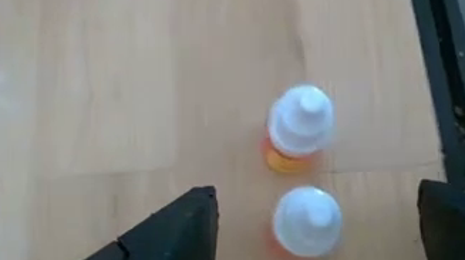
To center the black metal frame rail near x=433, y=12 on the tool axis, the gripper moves 5.3 cm right and 3.2 cm up.
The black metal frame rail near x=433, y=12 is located 10.7 cm from the end effector's fingertips.
